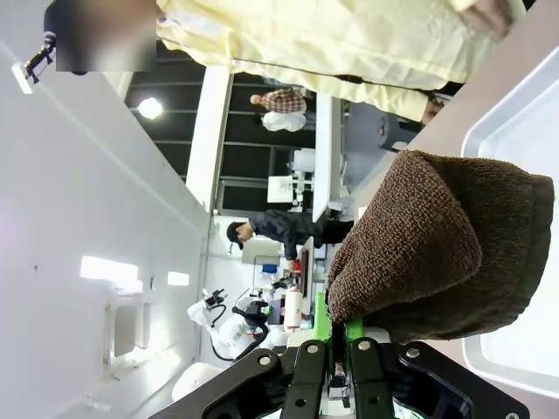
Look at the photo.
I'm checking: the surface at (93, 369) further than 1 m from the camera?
Yes

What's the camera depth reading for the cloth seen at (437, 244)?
0.10 m or so.

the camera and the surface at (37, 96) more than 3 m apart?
No

